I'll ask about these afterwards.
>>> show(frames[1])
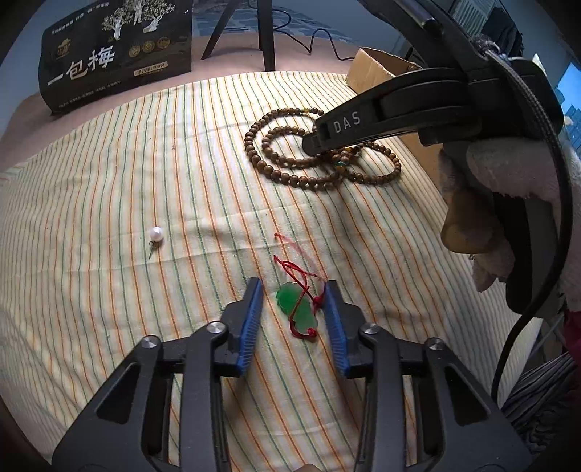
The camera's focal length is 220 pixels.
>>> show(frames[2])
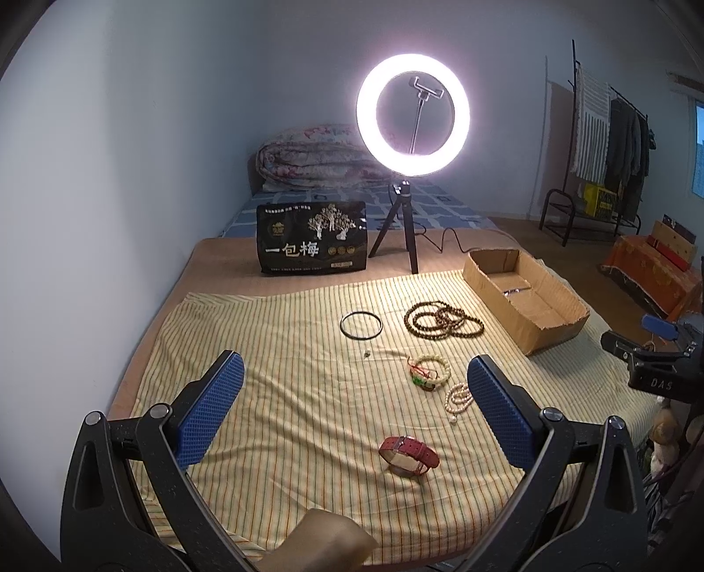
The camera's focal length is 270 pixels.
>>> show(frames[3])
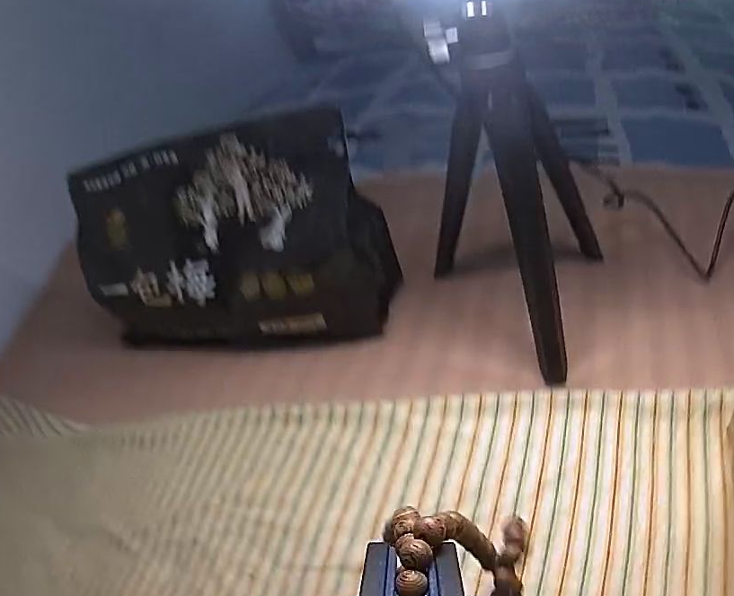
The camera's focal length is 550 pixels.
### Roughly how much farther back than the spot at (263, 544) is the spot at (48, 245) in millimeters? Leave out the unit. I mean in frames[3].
344

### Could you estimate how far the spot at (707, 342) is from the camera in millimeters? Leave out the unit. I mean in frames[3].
284

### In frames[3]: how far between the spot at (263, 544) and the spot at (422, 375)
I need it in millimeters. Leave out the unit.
135

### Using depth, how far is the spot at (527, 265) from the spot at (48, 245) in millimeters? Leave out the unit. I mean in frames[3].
577

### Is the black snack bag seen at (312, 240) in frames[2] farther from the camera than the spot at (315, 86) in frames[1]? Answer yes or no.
yes

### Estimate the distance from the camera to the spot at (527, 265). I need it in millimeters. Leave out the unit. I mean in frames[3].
288

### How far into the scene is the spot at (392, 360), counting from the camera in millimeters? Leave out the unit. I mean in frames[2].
386

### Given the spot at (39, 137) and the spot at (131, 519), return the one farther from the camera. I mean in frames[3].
spot at (39, 137)

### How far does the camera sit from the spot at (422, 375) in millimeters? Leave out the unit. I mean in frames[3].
327

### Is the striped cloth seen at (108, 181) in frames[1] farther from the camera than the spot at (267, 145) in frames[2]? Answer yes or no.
no

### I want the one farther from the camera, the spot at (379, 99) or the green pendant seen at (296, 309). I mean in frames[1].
green pendant seen at (296, 309)

